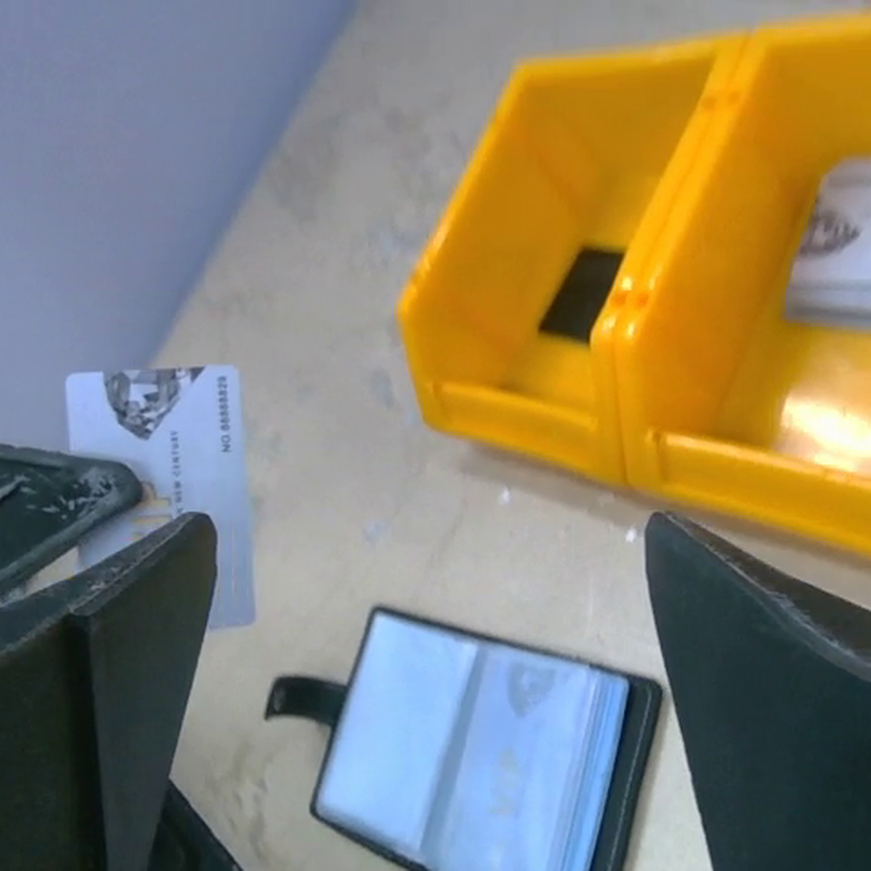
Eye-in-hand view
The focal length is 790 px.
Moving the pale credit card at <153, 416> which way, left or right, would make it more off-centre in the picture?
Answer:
left
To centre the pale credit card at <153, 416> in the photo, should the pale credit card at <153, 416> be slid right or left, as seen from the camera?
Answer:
right
